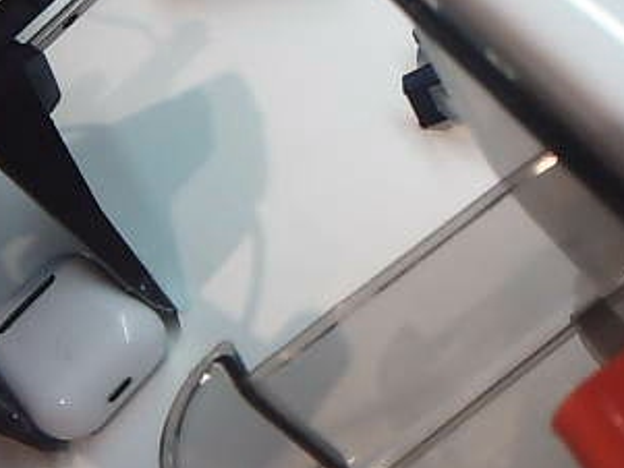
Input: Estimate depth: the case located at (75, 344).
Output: The camera sees the case located at (75, 344) at a depth of 11.0 inches.
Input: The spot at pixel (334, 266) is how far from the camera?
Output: The spot at pixel (334, 266) has a depth from the camera of 11.1 inches.
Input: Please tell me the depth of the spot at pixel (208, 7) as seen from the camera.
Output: Measured from the camera, the spot at pixel (208, 7) is 15.0 inches away.
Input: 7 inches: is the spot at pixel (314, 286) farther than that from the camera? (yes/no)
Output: yes
